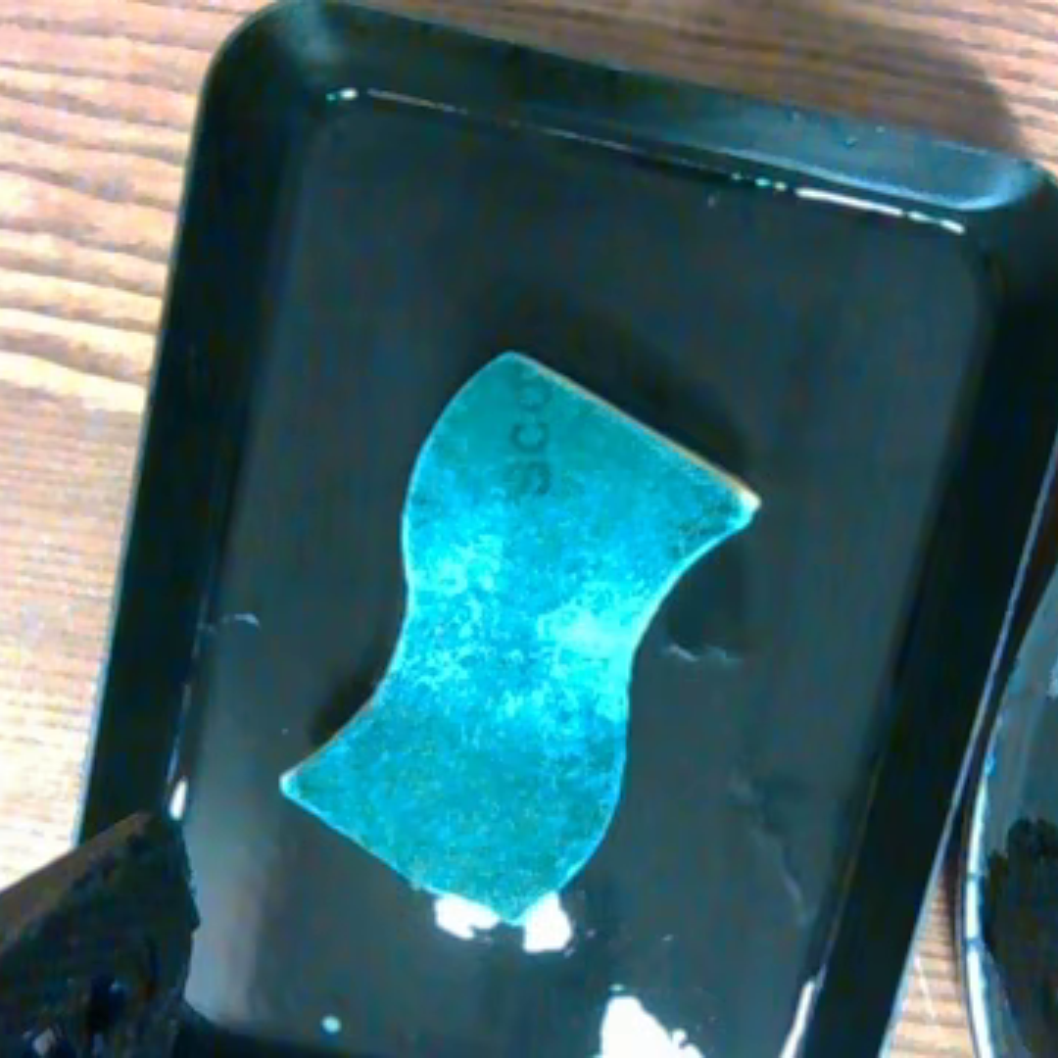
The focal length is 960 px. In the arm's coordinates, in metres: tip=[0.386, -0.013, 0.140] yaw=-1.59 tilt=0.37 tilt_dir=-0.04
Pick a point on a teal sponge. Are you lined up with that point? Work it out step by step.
Teal sponge: at (521, 630)
Spot straight below the gripper: (583, 639)
Gap right in the picture ≈ -0.014 m
Gap up in the picture ≈ 0.002 m
Picture right, in the arm's axes = (cos(yaw), sin(yaw)) = (cos(-1.59), sin(-1.59)) = (-0.019, -1.000)
Picture up, in the arm's axes = (-sin(yaw), cos(yaw)) = (1.000, -0.019)
Move = gap right × picture right + gap up × picture up = -0.014 × (-0.019, -1.000) + 0.002 × (1.000, -0.019) = (0.002, 0.014) m
Goal = tip + move = (0.386, -0.013) + (0.002, 0.014) = (0.388, 0.001) m
Distance to move = √(0.002² + 0.014²) = 0.014 m
Lined up (within 0.02 m)? 0.014 < 0.02, so yes
